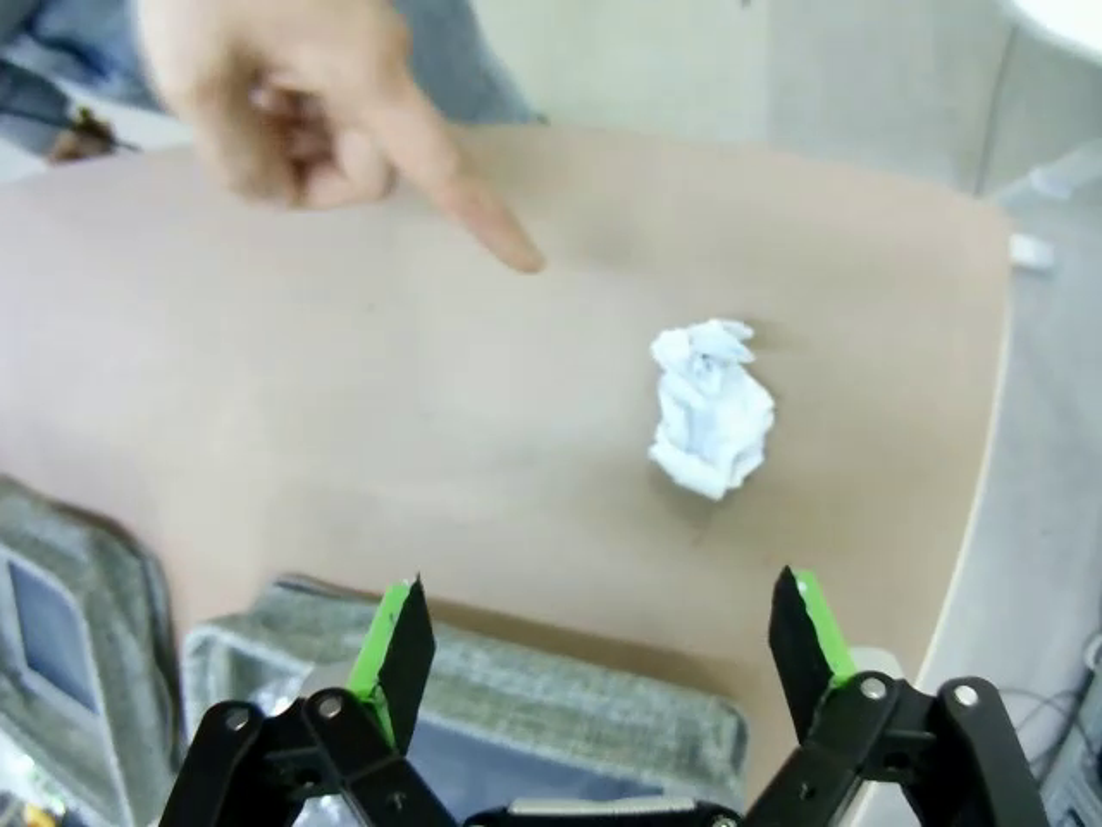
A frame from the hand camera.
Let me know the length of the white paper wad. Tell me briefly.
Roughly 7.6 cm.

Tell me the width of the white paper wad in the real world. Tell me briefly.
My estimate is 4.9 cm.

